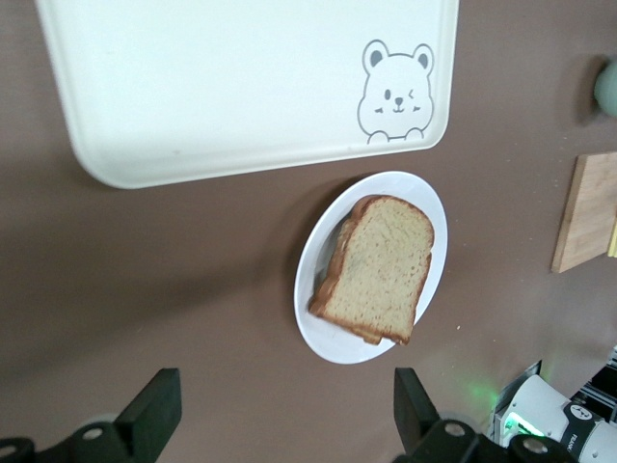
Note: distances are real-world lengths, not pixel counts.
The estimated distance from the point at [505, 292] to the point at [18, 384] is 69.6 cm.
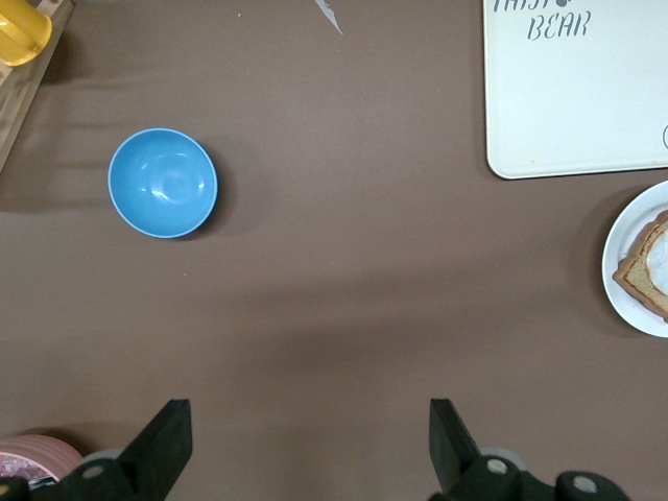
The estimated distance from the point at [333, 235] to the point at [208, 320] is 21.4 cm.
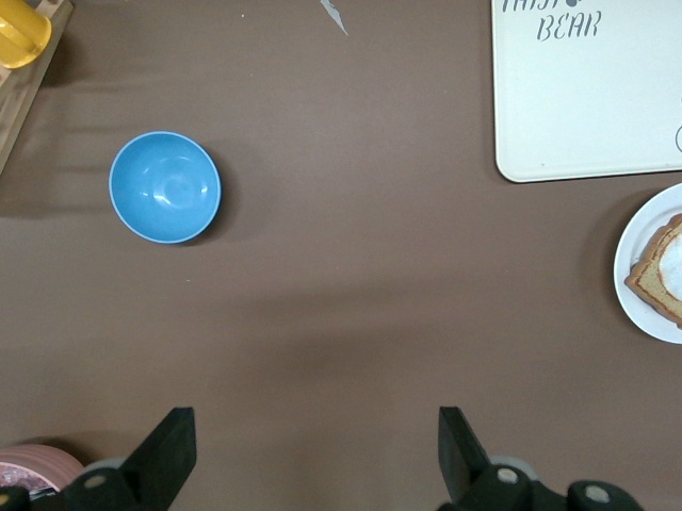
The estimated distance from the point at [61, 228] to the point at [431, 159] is 50.2 cm.
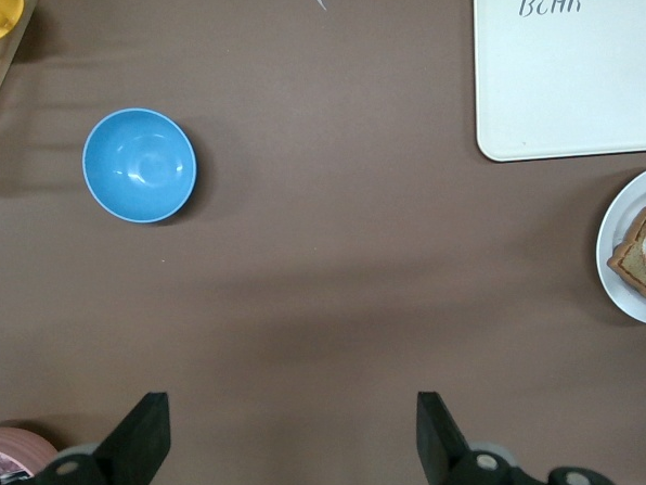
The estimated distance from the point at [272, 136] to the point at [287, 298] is 21.5 cm.
